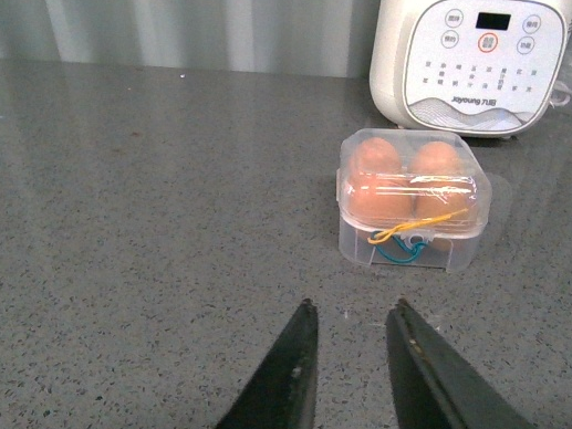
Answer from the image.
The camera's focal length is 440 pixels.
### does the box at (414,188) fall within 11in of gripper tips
yes

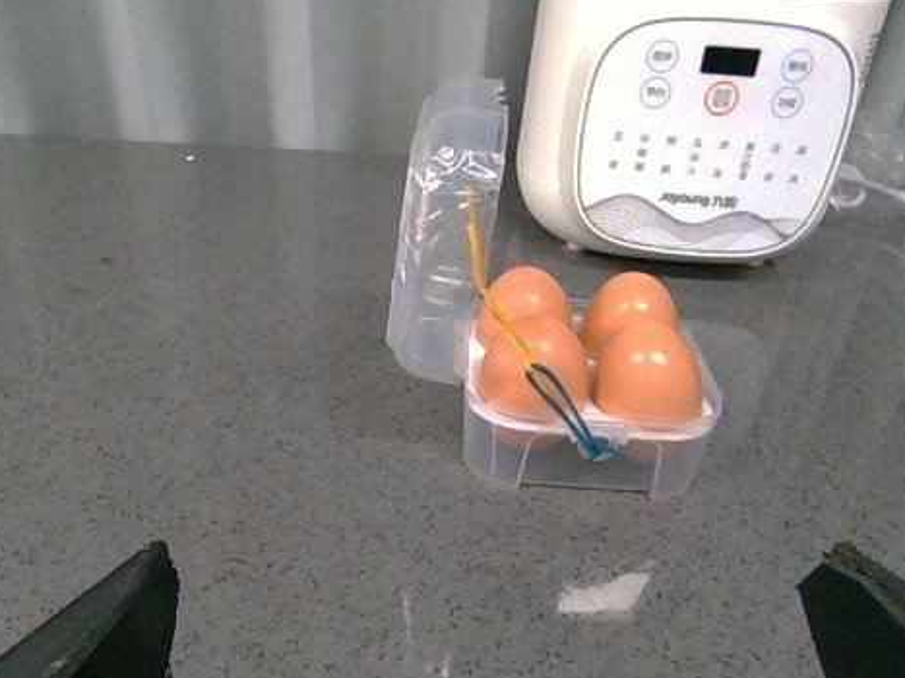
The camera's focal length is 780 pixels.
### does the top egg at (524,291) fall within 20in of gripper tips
yes

